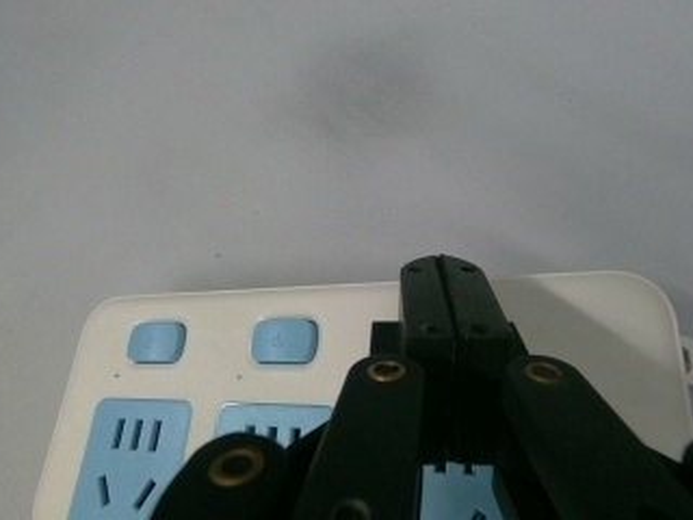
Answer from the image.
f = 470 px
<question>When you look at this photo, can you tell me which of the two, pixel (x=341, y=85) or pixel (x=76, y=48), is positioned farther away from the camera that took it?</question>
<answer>pixel (x=76, y=48)</answer>
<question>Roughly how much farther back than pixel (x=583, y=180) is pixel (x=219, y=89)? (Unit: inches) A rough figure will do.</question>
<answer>3</answer>
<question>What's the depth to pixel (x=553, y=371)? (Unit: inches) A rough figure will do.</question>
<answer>3</answer>
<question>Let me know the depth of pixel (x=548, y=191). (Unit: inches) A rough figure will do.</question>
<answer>5</answer>
